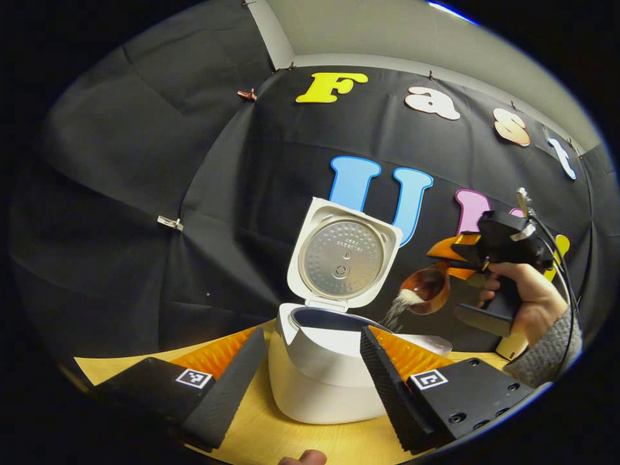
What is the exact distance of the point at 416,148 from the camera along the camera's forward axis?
594 millimetres

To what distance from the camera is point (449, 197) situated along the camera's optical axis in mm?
542

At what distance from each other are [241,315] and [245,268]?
21.5cm

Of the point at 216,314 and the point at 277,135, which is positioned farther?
the point at 277,135

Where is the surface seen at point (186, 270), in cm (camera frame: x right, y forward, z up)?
(-43.2, 61.6, -14.9)

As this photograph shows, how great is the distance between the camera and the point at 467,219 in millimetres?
510

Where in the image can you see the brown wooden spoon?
(425,290)

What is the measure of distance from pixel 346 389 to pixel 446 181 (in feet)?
2.24

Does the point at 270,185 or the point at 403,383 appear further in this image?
the point at 270,185

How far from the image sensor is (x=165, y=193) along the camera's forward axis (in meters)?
0.54

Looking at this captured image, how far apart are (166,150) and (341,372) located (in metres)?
0.76

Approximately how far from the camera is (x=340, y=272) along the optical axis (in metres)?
0.47

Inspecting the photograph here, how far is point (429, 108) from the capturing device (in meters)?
0.60

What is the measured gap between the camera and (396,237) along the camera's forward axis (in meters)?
0.46

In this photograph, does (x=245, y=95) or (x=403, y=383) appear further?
(x=245, y=95)

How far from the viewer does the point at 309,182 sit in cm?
68.0

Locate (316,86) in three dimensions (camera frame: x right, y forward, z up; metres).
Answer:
(0.027, 0.767, 0.810)

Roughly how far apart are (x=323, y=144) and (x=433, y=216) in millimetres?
469

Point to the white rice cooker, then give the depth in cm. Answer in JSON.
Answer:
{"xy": [314, 381], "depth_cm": 15.2}
